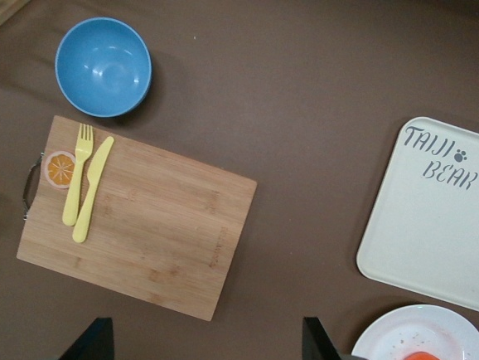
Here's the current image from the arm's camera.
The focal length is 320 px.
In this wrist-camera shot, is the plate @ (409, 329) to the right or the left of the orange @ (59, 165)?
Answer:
right
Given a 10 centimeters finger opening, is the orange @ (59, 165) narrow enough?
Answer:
Yes.
